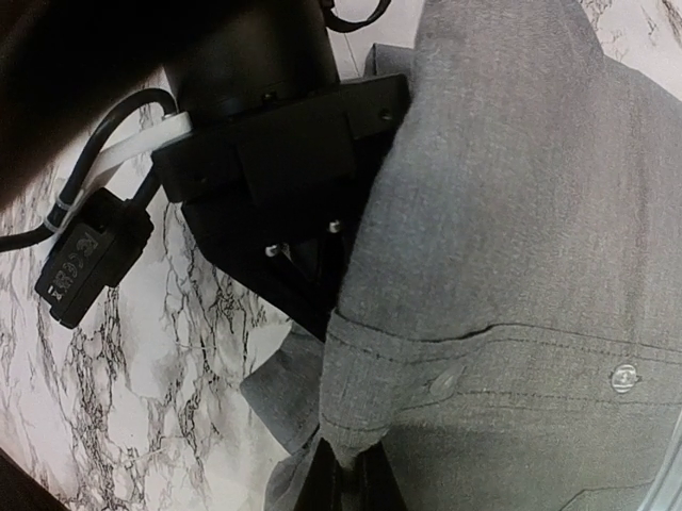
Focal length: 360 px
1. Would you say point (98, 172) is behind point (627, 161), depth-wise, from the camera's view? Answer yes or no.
no
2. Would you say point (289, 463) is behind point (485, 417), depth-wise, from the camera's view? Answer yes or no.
yes
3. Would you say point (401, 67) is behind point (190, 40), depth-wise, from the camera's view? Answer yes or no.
yes
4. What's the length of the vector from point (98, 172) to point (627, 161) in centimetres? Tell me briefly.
I get 22 centimeters.
